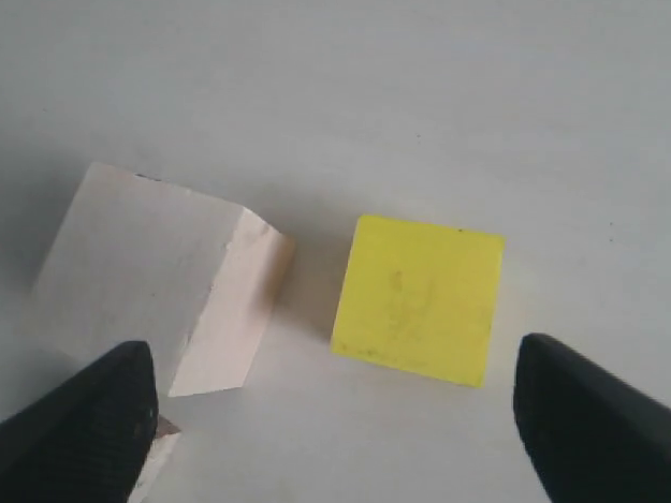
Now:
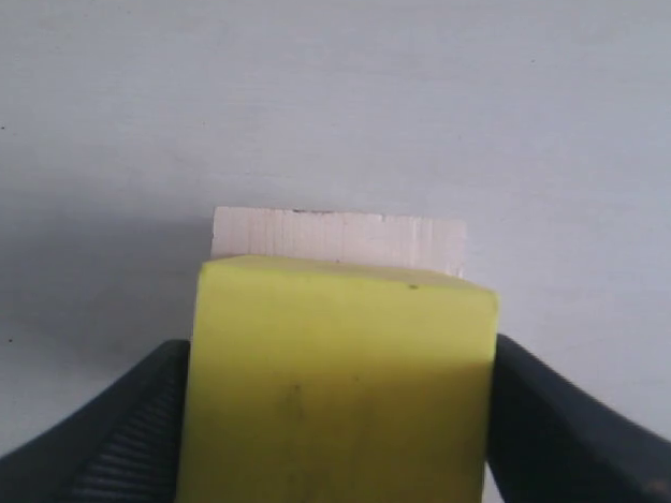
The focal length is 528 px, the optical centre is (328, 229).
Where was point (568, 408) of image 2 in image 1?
on the gripper
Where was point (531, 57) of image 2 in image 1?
[420, 129]
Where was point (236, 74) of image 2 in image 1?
[199, 97]
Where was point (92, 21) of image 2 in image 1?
[120, 43]
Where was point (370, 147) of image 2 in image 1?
[275, 171]
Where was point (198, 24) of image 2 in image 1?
[185, 57]
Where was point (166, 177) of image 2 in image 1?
[127, 159]
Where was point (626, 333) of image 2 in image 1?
[435, 380]
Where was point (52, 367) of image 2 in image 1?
[4, 276]
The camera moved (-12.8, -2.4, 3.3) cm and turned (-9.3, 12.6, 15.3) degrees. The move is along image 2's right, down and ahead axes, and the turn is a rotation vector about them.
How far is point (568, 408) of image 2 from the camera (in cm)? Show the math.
In image 1: it moves with the camera, so can't triangulate
Estimated depth: about 8.4 cm
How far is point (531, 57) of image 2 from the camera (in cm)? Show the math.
In image 1: (420, 129)
Lens distortion: small
Without the rotation = (420, 129) rotated by (9.3, -12.6, -15.3) degrees = (263, 32)
Parallax in x = 263 - 531 = -268 px
Pixels from centre = 263 - 328 = -65 px
Depth = (focal length * move right - pixels from centre * move ahead) / parallax = (528 * (-12.8) - (-65) * 3.3) / (-268) = (-6758.4 - (-214.5)) / (-268) = -6543.9 / (-268) = 24.4 cm
